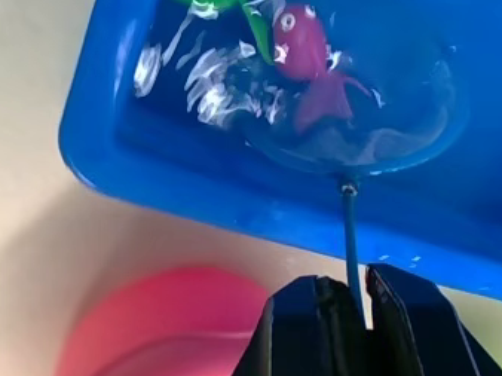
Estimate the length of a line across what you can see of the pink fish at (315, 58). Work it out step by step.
Real span ≈ 3.8 cm
Edges: (299, 5), (334, 116)
Span in the image = sqrt((334 - 299)^2 + (116 - 5)^2) = 116 px
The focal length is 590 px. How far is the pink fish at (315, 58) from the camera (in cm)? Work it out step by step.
Depth = focal length * real span / span in the image = 590 * 3.8 / 116 = 19.3 cm
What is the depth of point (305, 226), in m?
0.137
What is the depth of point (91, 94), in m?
0.114
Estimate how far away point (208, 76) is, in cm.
17.9
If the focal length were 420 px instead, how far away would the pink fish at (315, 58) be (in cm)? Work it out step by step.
Depth = focal length * real span / span in the image = 420 * 3.8 / 116 = 13.8 cm
